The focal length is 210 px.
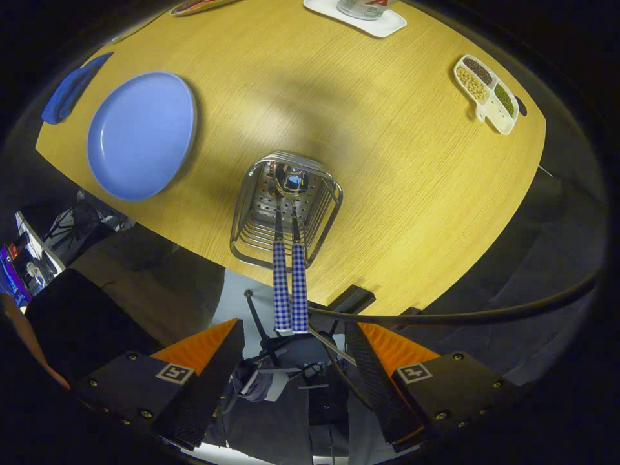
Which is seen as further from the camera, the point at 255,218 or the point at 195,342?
the point at 255,218

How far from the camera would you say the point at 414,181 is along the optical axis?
247 mm

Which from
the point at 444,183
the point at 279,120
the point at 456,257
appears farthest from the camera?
the point at 456,257

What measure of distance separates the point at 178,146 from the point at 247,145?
0.287 feet

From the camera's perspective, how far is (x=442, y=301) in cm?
43.9

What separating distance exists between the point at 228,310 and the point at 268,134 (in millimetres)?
1375

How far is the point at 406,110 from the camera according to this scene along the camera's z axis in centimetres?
19.4

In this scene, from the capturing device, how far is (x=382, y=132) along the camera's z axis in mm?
213

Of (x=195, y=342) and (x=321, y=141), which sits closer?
(x=195, y=342)

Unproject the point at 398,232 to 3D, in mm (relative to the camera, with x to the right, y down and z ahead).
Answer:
(130, 0, 291)

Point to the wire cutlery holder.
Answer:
[286, 210]

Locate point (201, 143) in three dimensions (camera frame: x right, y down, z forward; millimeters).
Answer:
(-129, -127, 211)

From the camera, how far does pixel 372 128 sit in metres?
0.211

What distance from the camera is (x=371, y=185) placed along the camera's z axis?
25.1 cm

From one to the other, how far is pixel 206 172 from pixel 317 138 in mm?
142

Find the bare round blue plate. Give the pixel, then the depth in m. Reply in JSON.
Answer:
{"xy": [142, 135], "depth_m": 0.183}

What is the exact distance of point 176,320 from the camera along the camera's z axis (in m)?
0.289

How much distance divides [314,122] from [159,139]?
0.194 m

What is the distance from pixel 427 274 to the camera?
344 mm
